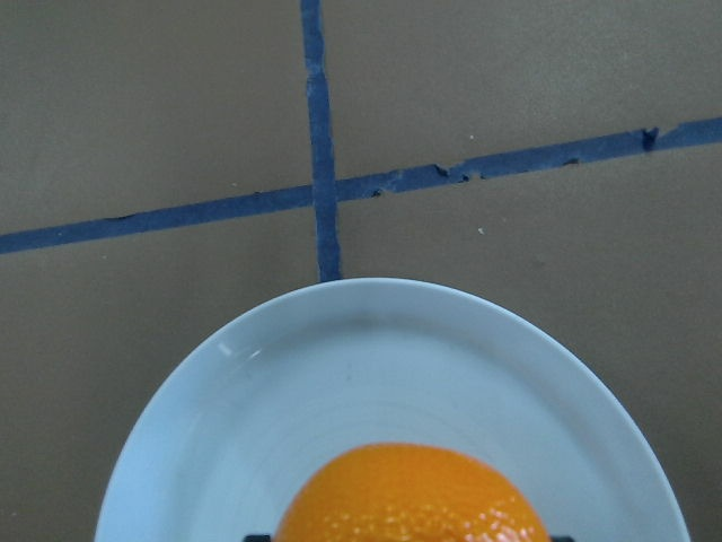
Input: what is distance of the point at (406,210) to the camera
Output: Around 211 mm
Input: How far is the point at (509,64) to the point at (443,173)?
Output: Around 55 mm
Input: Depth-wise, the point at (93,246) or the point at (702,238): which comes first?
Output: The point at (702,238)
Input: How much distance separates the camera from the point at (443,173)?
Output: Around 212 mm
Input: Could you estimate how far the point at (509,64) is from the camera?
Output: Around 219 mm
